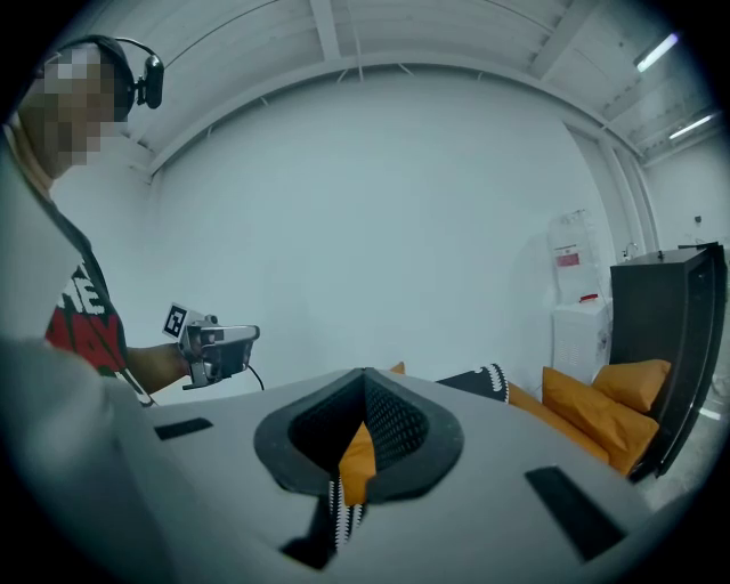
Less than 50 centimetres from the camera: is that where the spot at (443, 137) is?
No
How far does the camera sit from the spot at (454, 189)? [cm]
Approximately 76 centimetres
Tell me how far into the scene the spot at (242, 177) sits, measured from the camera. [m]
Approximately 0.85 metres
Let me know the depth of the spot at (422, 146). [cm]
Approximately 77 centimetres
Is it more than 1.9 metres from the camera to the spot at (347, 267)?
No
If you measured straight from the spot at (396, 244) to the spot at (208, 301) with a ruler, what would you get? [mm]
Approximately 1166 millimetres
